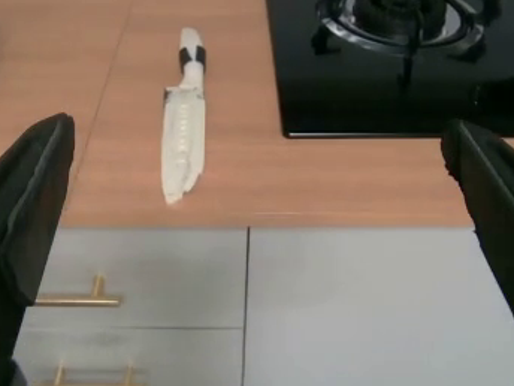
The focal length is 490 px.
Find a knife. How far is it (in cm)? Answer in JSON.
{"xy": [184, 136], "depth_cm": 44.0}
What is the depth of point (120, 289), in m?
0.507
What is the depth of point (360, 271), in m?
0.472
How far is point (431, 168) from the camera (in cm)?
41.3
